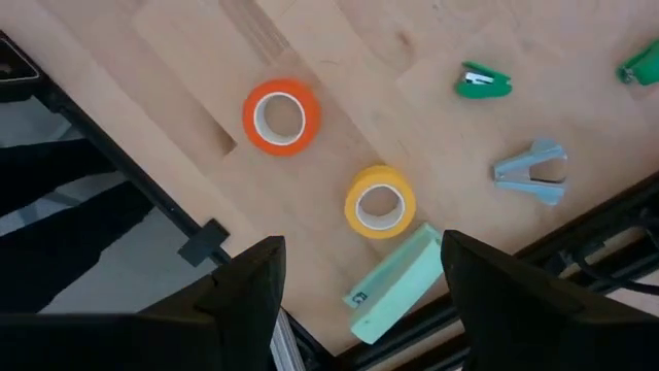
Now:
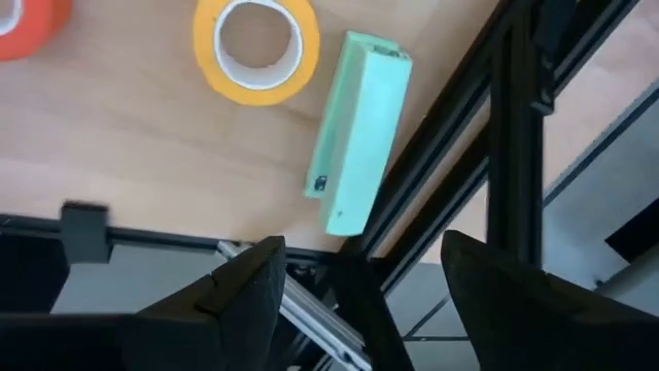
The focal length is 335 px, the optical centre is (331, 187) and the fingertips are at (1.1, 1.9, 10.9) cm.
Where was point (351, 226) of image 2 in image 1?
[368, 335]
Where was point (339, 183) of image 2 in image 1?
[377, 303]
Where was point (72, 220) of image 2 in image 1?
[206, 231]
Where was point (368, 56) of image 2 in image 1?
[431, 242]
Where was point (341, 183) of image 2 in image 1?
[378, 303]
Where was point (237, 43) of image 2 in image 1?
[368, 198]
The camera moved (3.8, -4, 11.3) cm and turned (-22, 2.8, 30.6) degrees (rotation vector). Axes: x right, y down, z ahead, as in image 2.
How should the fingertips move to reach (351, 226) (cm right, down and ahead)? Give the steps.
Same point in image 1: (368, 335)
Lens distortion: small
Without the rotation = (368, 335) rotated by (22, -2.8, -30.6) degrees = (382, 171)
Parallax in y = 171 - 226 = -55 px
Pixels from centre = 171 - 187 = -16 px
Depth = (focal length × move down - pixels from centre × move ahead) / parallax = (335 × (-4) - (-16) × 11.3) / (-55) = (-1340 - (-180.8)) / (-55) = -1159.2 / (-55) = 21.1 cm
Right of the camera = (x - centre x) × depth / focal length = (351 - 331) × 21.1 / 335 = 1.3 cm
Down from the camera = (y - centre y) × depth / focal length = (226 - 187) × 21.1 / 335 = 2.5 cm
Offset = (right, down, depth) - fingertips = (1.3, 2.5, 21.1) - (1.1, 1.9, 10.9) = (0.2, 0.6, 10.2) cm
Between the fingers? no
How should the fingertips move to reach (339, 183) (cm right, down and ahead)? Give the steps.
Same point in image 1: (377, 303)
Lens distortion: small
Without the rotation = (377, 303) rotated by (22, -2.8, -30.6) degrees = (377, 142)
Parallax in y = 142 - 183 = -41 px
Pixels from centre = 142 - 187 = -45 px
Depth = (focal length × move down - pixels from centre × move ahead) / parallax = (335 × (-4) - (-45) × 11.3) / (-41) = (-1340 - (-508.5)) / (-41) = -831.5 / (-41) = 20.3 cm
Right of the camera = (x - centre x) × depth / focal length = (339 - 331) × 20.3 / 335 = 0.5 cm
Down from the camera = (y - centre y) × depth / focal length = (183 - 187) × 20.3 / 335 = -0.2 cm
Offset = (right, down, depth) - fingertips = (0.5, -0.2, 20.3) - (1.1, 1.9, 10.9) = (-0.6, -2.1, 9.4) cm
Between the fingers? no
